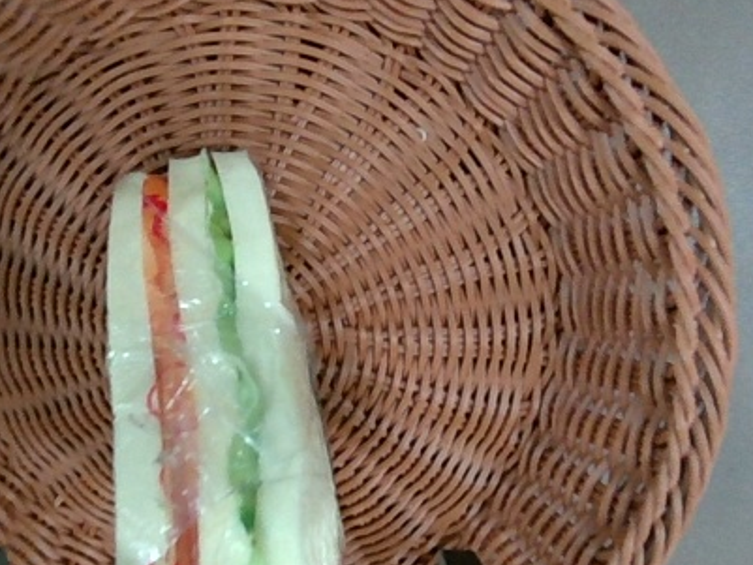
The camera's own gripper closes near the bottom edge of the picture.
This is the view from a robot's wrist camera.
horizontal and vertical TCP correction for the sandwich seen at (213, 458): left 0 centimetres, then up 2 centimetres
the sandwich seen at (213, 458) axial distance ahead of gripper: 2 centimetres
